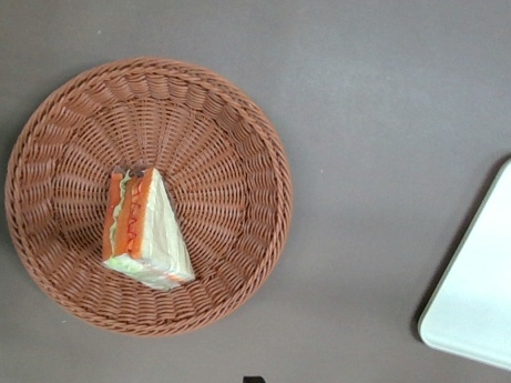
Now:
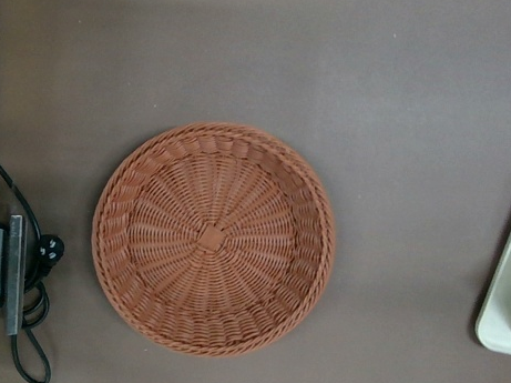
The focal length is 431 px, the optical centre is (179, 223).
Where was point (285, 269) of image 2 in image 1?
[231, 244]
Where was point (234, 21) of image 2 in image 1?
out of view
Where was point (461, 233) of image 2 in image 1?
[420, 223]
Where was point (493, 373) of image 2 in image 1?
[428, 370]
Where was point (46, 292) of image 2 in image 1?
out of view
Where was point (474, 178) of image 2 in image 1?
[443, 165]
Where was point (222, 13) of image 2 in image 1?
out of view
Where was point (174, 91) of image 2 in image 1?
[124, 17]
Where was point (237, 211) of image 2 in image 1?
[185, 172]
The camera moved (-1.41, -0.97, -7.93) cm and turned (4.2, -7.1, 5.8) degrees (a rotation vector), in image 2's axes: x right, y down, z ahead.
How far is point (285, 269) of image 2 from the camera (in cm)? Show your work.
Same point in image 1: (231, 244)
Lens distortion: small
With the camera's turn undone = (231, 244) rotated by (-4.2, 7.1, -5.8) degrees = (290, 268)
Disparity in x = 290 - 285 = 5 px, too small to triangulate
Depth ~ 55.9 cm
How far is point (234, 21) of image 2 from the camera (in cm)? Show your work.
Same point in image 1: out of view, so can't triangulate
Depth ~ 51.4 cm
